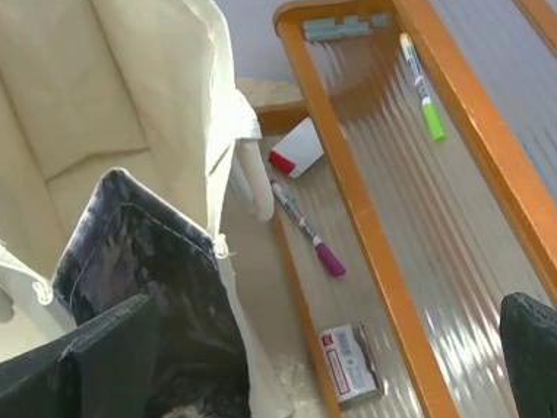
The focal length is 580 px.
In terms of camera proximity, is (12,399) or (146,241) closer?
(12,399)

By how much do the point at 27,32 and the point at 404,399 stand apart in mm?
436

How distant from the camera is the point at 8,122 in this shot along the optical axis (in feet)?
1.757

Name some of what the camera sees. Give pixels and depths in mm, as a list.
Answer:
- bag [170, 75]: 489 mm

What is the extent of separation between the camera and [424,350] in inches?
14.80

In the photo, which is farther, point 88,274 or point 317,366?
point 317,366

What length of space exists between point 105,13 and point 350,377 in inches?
14.57

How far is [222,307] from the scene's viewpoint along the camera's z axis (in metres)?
0.327

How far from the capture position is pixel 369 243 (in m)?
0.429

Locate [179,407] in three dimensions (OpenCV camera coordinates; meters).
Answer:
(-0.082, 0.164, 0.474)

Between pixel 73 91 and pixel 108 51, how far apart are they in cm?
4.8

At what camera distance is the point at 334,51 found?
0.576m

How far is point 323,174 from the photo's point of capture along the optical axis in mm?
668

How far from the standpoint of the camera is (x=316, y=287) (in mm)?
581

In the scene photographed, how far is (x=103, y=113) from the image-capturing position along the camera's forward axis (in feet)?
1.919

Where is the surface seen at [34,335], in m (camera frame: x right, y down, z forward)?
(-0.228, 0.119, 0.553)

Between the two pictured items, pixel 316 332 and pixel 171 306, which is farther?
pixel 316 332

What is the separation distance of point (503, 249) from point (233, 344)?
0.224m
